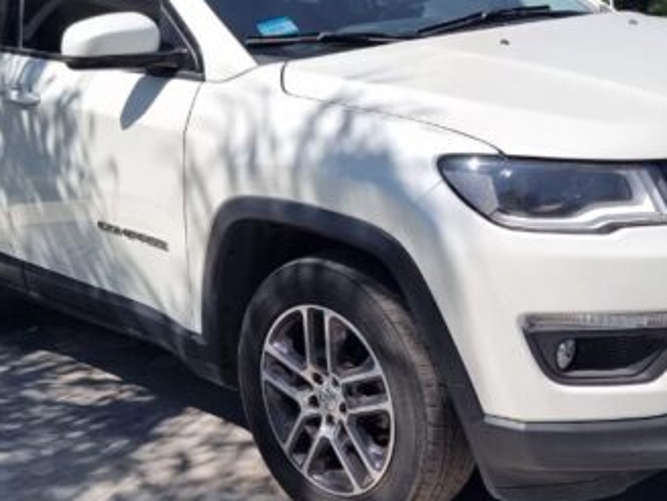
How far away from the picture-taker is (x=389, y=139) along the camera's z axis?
298cm

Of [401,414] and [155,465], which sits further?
[155,465]

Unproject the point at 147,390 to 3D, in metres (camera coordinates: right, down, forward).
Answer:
(-0.72, 0.54, 4.77)

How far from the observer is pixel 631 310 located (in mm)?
2747

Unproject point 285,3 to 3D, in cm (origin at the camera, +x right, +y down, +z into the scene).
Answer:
(-15, -76, 380)

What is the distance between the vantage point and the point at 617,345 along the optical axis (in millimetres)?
2813

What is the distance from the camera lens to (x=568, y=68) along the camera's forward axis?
323cm

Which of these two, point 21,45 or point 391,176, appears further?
point 21,45

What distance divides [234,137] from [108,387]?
5.89 feet

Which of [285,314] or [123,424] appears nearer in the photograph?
[285,314]

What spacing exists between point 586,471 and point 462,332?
0.44 metres

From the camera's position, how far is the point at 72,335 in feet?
18.4

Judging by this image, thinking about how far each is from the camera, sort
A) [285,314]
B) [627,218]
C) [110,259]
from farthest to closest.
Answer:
1. [110,259]
2. [285,314]
3. [627,218]

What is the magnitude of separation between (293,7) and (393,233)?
1134 mm

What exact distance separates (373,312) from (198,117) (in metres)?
0.86

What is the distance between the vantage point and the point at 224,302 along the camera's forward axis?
3579mm

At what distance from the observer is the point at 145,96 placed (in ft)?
12.3

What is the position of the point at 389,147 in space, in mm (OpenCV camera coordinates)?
(135, -247, 2964)

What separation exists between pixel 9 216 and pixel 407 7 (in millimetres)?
1654

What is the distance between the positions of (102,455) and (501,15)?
1.97m

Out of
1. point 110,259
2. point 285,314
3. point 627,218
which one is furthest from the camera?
point 110,259

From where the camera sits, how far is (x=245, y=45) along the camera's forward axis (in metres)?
3.56

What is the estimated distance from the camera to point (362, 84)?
3.18m
